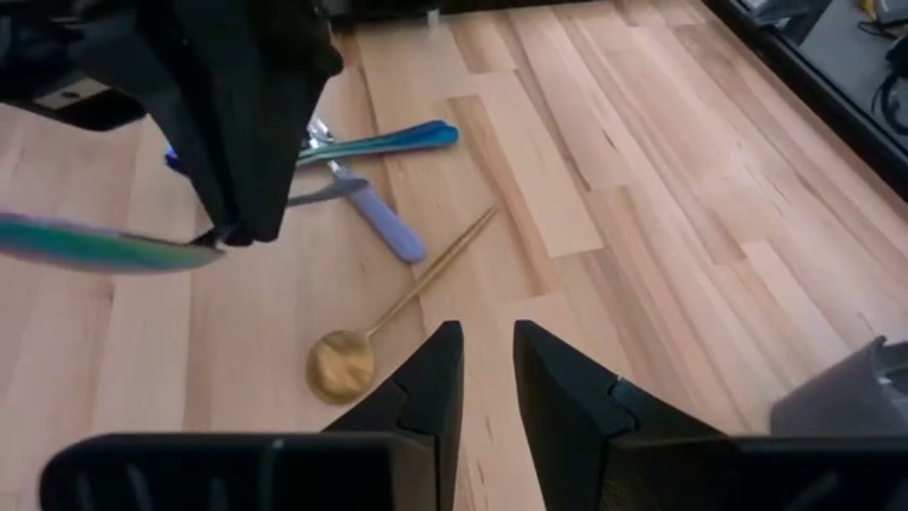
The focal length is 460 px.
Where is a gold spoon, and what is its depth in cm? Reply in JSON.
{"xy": [342, 356], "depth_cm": 25.6}
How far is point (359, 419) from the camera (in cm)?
6.1
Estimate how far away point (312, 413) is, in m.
0.247
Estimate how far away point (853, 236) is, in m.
0.333
